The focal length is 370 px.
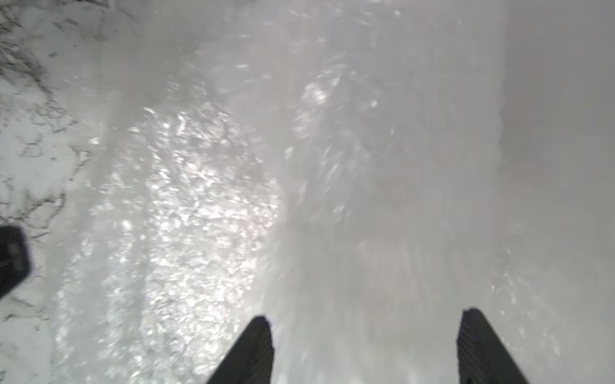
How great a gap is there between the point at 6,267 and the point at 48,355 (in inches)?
7.52

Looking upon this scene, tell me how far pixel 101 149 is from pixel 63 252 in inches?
2.63

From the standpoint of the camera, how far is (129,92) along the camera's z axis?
0.244m

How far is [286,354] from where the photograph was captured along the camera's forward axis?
22.8 centimetres

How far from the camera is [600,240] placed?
17.4 cm

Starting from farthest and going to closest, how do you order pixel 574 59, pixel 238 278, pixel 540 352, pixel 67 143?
pixel 67 143, pixel 238 278, pixel 540 352, pixel 574 59

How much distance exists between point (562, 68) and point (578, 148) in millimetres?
39

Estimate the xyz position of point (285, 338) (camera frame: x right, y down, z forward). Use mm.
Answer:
(-10, 74, 227)

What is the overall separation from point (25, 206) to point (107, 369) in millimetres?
112

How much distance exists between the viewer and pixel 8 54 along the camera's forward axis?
10.55 inches

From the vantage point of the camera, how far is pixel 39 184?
270 millimetres

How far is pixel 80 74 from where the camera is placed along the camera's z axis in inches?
9.97

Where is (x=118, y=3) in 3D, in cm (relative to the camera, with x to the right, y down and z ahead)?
(-11.9, -11.3, 24.1)

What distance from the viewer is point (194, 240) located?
9.39 inches

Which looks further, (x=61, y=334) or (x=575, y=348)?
(x=61, y=334)

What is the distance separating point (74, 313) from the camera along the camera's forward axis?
0.269 m

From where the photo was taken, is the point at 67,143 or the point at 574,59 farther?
the point at 67,143

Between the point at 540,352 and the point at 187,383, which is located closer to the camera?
the point at 540,352

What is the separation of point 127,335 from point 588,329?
0.849 ft

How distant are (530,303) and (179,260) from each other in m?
0.196

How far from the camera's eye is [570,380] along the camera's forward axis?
0.611 feet

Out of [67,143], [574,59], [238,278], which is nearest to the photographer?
[574,59]

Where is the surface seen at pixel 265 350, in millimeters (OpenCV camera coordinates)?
(-10, 37, 104)
